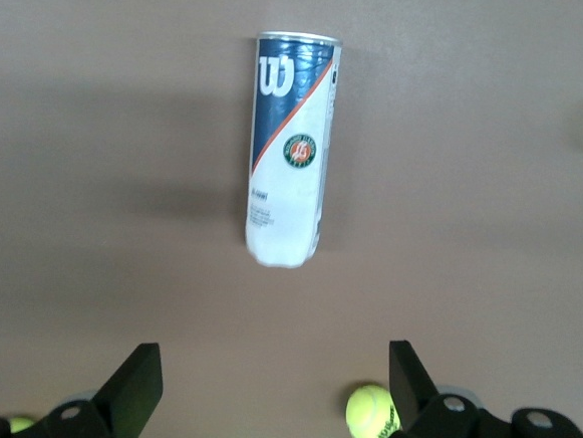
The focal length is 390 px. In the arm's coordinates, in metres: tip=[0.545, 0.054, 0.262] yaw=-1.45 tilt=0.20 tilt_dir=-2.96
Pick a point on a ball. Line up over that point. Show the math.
Ball: at (371, 413)
Going straight down, the gripper lands at: (284, 204)
Error right in the image ≈ 0.096 m
Error up in the image ≈ -0.273 m
Image right, in the arm's axes = (cos(yaw), sin(yaw)) = (cos(-1.45), sin(-1.45)) = (0.121, -0.993)
Image up, in the arm's axes = (-sin(yaw), cos(yaw)) = (0.993, 0.121)
Move = error right · image right + error up · image up = 0.096 · (0.121, -0.993) + (-0.273) · (0.993, 0.121) = (-0.259, -0.128) m
Target = tip + move = (0.545, 0.054) + (-0.259, -0.128) = (0.286, -0.074) m
Distance to move = √((-0.259)² + (-0.128)²) = 0.289 m
Lined up to begin with (within 0.02 m)? 0.289 ≥ 0.02, so no
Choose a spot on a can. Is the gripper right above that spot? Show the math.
Can: at (297, 63)
Going straight down, the gripper lands at: (284, 204)
Error right in the image ≈ 0.013 m
Error up in the image ≈ 0.119 m
Image right, in the arm's axes = (cos(yaw), sin(yaw)) = (cos(-1.45), sin(-1.45)) = (0.121, -0.993)
Image up, in the arm's axes = (-sin(yaw), cos(yaw)) = (0.993, 0.121)
Move = error right · image right + error up · image up = 0.013 · (0.121, -0.993) + 0.119 · (0.993, 0.121) = (0.120, 0.001) m
Target = tip + move = (0.545, 0.054) + (0.120, 0.001) = (0.665, 0.055) m
Distance to move = √(0.120² + 0.001²) = 0.120 m
Lined up (within 0.02 m)? 0.120 ≥ 0.02, so no
